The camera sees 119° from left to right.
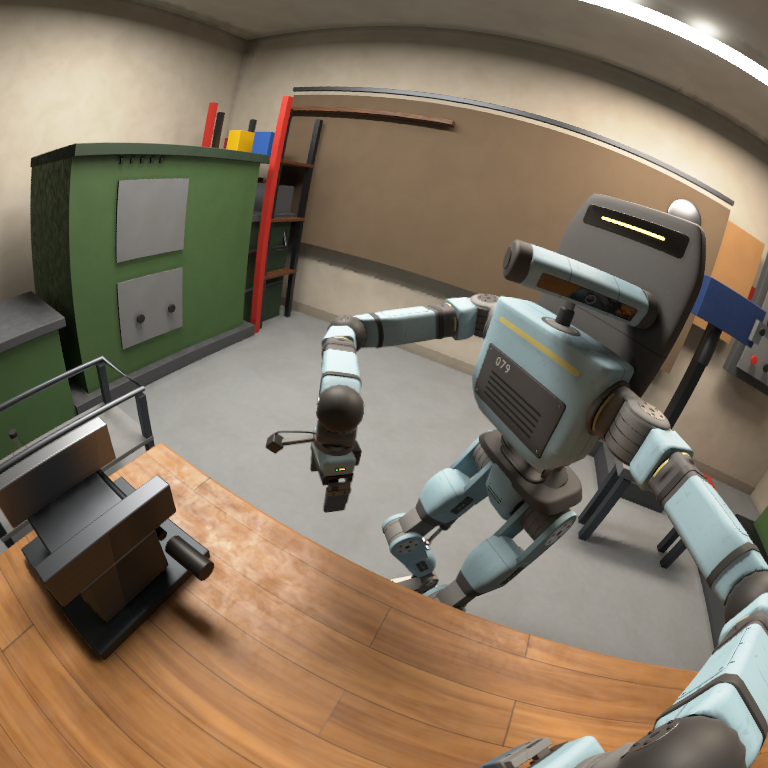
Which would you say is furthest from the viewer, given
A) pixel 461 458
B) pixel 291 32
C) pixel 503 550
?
pixel 291 32

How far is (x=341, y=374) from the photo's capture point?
24.33 inches

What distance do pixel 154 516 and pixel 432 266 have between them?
3.303 metres

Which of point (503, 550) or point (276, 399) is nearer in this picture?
point (503, 550)

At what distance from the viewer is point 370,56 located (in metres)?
2.842

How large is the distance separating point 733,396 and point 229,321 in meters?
5.305

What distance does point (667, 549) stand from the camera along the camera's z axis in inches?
79.94

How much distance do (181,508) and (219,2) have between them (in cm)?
455.3

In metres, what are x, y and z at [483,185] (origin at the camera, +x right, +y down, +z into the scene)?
(0.899, -1.793, 2.916)

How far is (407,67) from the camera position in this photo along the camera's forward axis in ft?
9.136

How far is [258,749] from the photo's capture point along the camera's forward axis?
374mm

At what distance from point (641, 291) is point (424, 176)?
118.16 inches

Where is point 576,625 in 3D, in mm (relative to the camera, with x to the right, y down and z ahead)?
(1032, 1294, 1490)

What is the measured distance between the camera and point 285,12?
94.20 inches

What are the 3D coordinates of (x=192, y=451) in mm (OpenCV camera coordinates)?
(-1196, 422, 2065)

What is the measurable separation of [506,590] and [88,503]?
1.885 meters

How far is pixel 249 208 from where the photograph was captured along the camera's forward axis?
289.0cm

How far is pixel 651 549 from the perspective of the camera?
79.72 inches

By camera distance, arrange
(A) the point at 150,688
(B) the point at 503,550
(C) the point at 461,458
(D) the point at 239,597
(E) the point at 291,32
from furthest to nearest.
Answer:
(E) the point at 291,32, (C) the point at 461,458, (B) the point at 503,550, (D) the point at 239,597, (A) the point at 150,688

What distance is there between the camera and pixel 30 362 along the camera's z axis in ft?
4.887

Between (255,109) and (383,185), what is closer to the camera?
(383,185)

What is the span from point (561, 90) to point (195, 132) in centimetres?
412.4

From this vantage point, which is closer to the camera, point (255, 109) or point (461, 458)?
point (461, 458)
